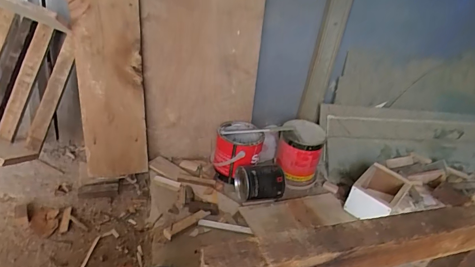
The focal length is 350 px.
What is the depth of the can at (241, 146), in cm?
117.0
